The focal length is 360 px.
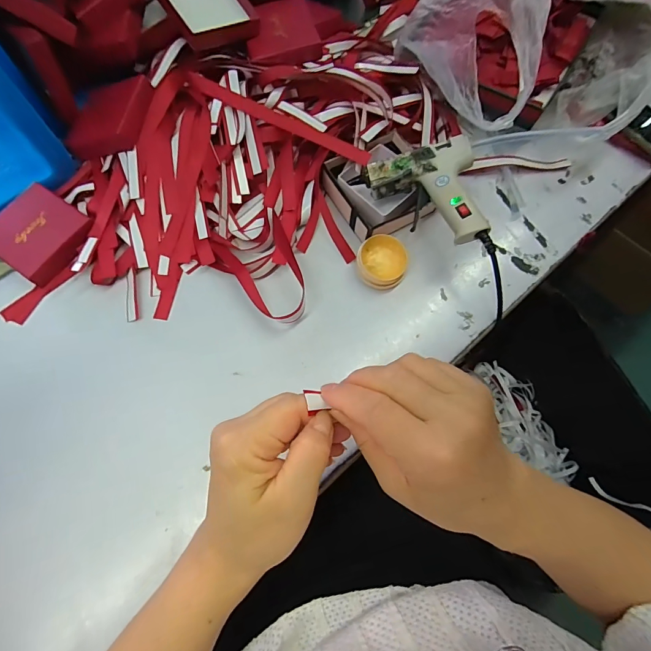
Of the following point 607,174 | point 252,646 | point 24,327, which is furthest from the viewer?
point 607,174

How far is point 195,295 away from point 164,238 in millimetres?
75

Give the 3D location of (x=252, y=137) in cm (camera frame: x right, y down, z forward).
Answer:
(-8.4, -21.6, 41.9)

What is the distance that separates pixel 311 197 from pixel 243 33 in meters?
0.23

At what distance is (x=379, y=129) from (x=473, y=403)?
366mm

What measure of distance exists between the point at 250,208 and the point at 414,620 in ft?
1.38

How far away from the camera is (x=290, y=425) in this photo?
19.1 cm

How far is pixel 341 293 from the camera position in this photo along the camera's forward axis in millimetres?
403

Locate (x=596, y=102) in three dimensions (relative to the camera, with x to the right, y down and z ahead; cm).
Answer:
(33.5, -27.7, 46.2)

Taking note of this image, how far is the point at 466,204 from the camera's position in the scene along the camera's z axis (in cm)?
37.1

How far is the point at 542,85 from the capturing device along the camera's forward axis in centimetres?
46.4

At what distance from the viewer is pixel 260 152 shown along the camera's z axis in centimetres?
41.9

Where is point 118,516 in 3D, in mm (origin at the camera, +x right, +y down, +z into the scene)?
(-199, 183, 342)

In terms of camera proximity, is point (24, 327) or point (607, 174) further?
point (607, 174)

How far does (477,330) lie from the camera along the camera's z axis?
390 mm

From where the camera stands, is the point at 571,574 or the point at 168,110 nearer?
the point at 571,574

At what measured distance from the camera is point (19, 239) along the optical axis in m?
0.39

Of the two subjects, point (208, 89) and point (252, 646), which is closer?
point (252, 646)

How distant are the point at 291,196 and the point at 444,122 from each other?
0.23 m

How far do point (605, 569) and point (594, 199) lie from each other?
16.12 inches

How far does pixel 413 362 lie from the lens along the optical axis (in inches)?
7.75

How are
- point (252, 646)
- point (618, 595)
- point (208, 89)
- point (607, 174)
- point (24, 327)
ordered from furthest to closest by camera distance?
1. point (607, 174)
2. point (208, 89)
3. point (24, 327)
4. point (252, 646)
5. point (618, 595)

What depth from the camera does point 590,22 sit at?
47.6cm
